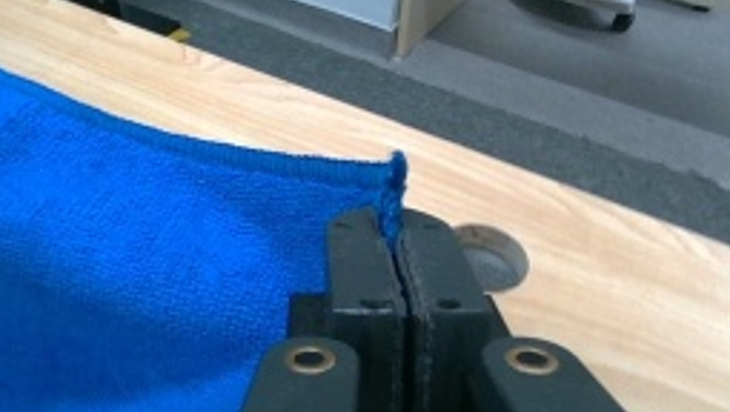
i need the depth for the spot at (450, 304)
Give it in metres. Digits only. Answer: 0.08
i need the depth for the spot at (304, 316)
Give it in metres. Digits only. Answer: 0.09
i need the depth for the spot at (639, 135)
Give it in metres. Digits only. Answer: 1.43
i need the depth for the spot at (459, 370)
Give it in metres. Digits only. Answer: 0.08
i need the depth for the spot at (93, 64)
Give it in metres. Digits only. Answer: 0.45
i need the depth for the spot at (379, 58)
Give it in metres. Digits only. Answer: 1.60
